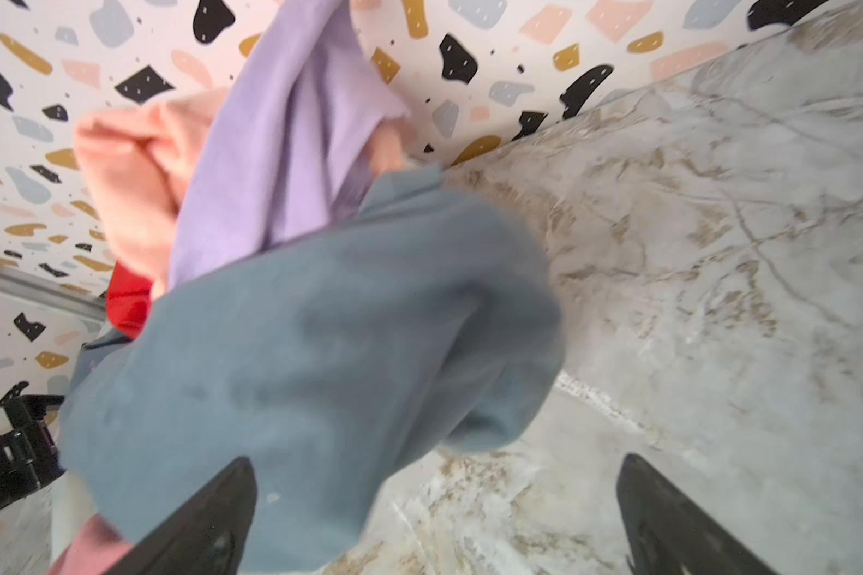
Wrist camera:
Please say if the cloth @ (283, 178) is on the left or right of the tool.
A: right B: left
B
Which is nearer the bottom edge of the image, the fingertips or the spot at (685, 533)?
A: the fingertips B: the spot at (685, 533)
B
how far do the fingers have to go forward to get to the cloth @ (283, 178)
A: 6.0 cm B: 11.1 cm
B
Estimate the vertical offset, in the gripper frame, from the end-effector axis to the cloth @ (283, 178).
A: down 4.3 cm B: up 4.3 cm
B
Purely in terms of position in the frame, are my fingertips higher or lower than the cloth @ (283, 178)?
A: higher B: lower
B
